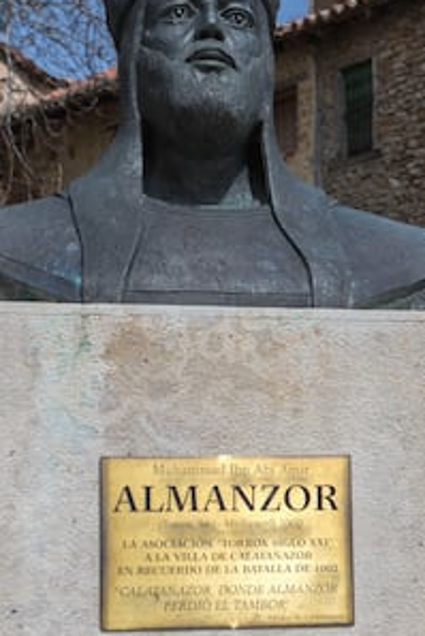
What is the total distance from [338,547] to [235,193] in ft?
3.11

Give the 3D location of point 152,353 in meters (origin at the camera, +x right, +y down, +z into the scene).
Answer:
(-0.12, 0.07, 2.94)

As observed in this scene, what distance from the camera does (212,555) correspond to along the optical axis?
2.94 meters

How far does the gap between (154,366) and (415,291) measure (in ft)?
2.31

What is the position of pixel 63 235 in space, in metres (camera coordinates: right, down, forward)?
(-0.34, -0.18, 3.28)

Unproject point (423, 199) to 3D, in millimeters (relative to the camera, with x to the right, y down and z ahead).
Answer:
(2789, -1563, 19275)

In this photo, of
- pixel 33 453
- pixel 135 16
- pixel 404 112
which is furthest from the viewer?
pixel 404 112

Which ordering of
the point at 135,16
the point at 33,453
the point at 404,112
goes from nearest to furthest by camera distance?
the point at 33,453
the point at 135,16
the point at 404,112

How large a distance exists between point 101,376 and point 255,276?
50 centimetres

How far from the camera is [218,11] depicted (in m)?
3.37

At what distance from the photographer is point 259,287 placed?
3236 mm

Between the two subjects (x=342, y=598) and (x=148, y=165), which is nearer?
(x=342, y=598)

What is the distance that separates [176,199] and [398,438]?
85 centimetres

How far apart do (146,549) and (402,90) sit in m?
17.2

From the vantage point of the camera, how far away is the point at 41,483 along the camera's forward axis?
2.89m

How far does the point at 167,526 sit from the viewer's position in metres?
2.93

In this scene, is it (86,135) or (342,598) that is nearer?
(342,598)

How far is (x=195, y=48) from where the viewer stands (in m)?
3.34

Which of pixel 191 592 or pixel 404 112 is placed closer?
pixel 191 592

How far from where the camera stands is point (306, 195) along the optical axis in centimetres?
349

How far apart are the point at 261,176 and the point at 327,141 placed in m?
17.8

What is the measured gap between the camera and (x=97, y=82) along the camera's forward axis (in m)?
12.7

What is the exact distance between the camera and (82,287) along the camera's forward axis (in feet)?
10.3
